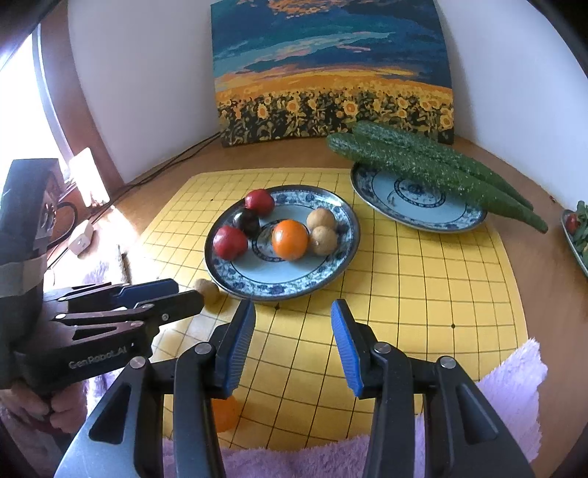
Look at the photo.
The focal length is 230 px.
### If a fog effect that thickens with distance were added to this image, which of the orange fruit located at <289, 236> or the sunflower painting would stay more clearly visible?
the orange fruit

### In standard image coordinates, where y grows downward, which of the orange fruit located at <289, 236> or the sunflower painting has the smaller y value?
the sunflower painting

